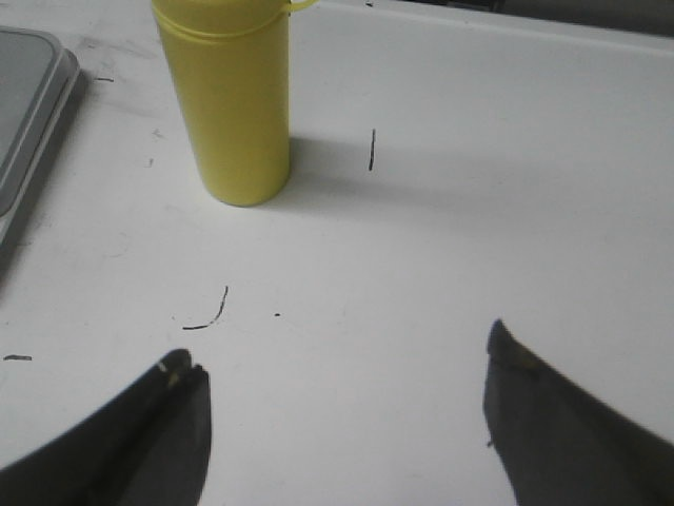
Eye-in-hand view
Operator: Depth reading at the bottle at (225, 104) (meters)?
Robot: 0.266 meters.
Operator: Say the depth of the spot at (100, 90). Answer in meters.
Robot: 0.391 meters.
Operator: Camera distance of the spot at (51, 17) (meters)?
Robot: 0.421 meters.
Operator: camera to the spot at (645, 411) distance pls
Answer in meters.
Robot: 0.311 meters.
Operator: I'd like to know which is nearer the camera: the spot at (300, 227) or the spot at (342, 396).
Robot: The spot at (342, 396).
